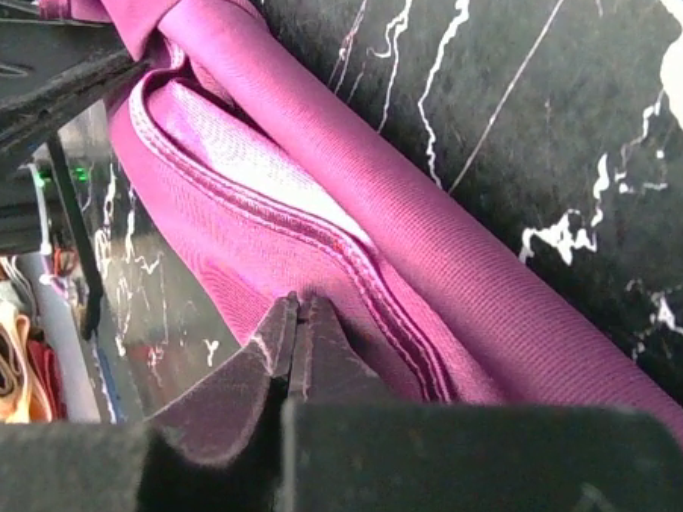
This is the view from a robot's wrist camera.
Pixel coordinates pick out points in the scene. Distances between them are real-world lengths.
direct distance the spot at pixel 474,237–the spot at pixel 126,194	23.7 cm.
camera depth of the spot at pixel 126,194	30.8 cm.
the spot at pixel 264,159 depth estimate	14.3 cm.
